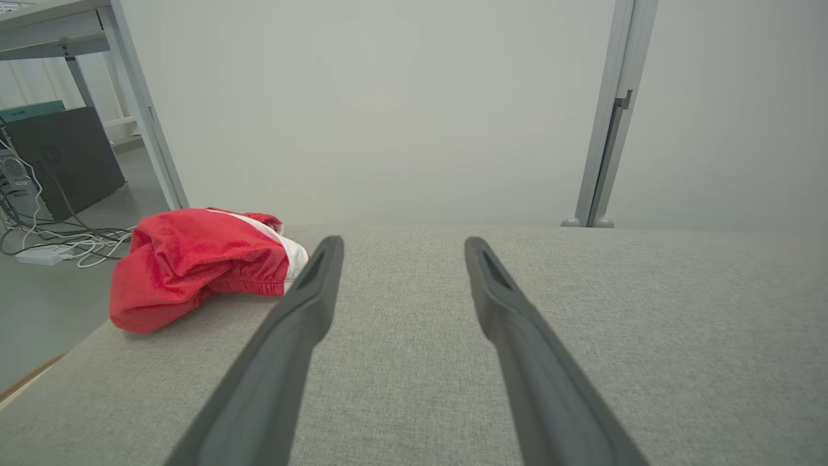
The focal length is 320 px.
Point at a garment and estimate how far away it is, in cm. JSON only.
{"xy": [205, 251], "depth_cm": 25.9}
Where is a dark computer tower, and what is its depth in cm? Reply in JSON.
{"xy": [67, 141], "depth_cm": 135.9}
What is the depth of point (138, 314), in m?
0.249
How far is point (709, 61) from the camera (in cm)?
52.4
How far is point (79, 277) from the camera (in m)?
1.015
